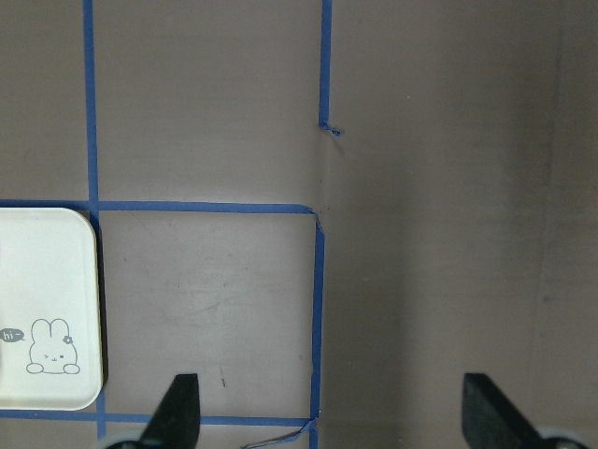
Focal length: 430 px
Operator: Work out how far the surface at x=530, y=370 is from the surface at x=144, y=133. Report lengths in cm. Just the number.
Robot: 49.1
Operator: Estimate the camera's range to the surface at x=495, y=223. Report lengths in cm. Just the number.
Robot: 46.0
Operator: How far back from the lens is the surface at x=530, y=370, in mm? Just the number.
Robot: 479
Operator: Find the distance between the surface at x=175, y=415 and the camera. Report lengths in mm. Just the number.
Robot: 118
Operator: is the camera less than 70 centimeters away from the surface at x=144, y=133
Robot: yep
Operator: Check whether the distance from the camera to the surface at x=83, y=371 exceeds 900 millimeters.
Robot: nope
